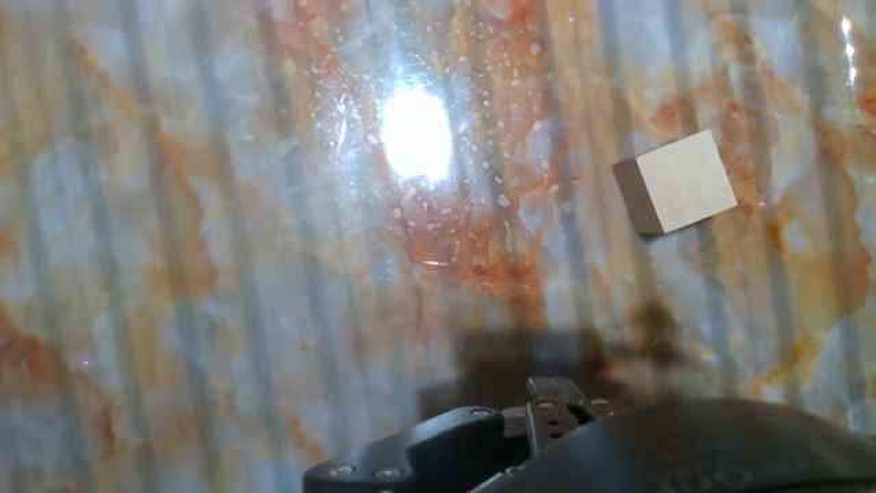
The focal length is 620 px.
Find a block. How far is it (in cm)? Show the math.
Position in the image: (674, 182)
Edge pixels: (627, 204), (723, 167)
Apparent span = √((723 - 627)² + (204 - 167)²) = 103 px
Physical span ≈ 6.2 cm
Distance = focal length · physical span / apparent span = 620 · 6.2 / 103 = 37.3 cm
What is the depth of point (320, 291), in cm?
42.7
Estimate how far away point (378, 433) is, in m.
0.432
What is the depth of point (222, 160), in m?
0.422
